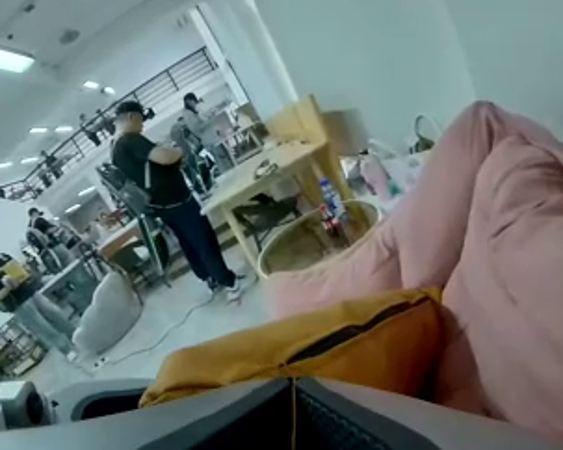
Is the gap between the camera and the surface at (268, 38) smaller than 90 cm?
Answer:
no
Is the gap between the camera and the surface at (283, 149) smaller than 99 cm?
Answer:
no
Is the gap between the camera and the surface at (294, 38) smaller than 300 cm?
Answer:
yes
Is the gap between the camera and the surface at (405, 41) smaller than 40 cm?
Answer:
no
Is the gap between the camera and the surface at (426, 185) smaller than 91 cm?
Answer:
yes
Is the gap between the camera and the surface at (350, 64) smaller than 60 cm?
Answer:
no
